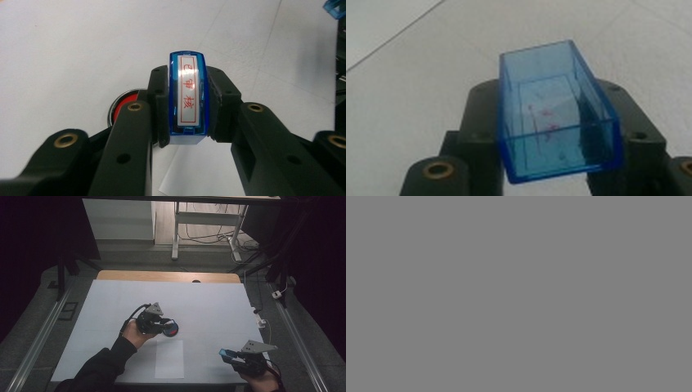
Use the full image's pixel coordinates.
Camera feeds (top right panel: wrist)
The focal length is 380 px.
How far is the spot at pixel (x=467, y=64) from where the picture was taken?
21.9 centimetres
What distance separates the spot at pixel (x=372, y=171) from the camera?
18.9 centimetres
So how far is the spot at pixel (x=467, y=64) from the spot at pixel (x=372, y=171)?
7.8 centimetres
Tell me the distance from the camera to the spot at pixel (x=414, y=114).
20.5 centimetres
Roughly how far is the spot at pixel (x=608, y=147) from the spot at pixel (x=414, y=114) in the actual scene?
14.9 centimetres
